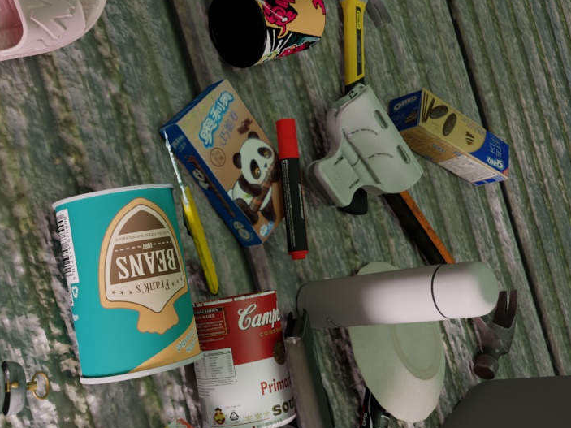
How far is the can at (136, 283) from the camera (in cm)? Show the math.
Opposite edges: (112, 188), (142, 376)
Real span across the line of sight ≈ 15.7 cm
Span in pixels = √((142 − 112)² + (376 − 188)²) = 190 px
Focal length ≈ 750 px
Depth = focal length × real span ÷ span in pixels = 750 × 15.7 ÷ 190 = 62.0 cm
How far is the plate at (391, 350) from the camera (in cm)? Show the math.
Opposite edges: (374, 262), (415, 423)
Real span across the line of sight ≈ 19.3 cm
Span in pixels = √((415 − 374)² + (423 − 262)²) = 166 px
Depth = focal length × real span ÷ span in pixels = 750 × 19.3 ÷ 166 = 87.2 cm
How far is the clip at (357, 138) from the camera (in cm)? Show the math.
Opposite edges: (341, 97), (402, 192)
Real span across the line of sight ≈ 12.7 cm
Span in pixels = √((402 − 341)² + (192 − 97)²) = 113 px
Depth = focal length × real span ÷ span in pixels = 750 × 12.7 ÷ 113 = 84.3 cm
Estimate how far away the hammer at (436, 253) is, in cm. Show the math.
Opposite edges: (399, 193), (494, 377)
Real span across the line of sight ≈ 27.3 cm
Span in pixels = √((494 − 399)² + (377 − 193)²) = 207 px
Depth = focal length × real span ÷ span in pixels = 750 × 27.3 ÷ 207 = 98.9 cm
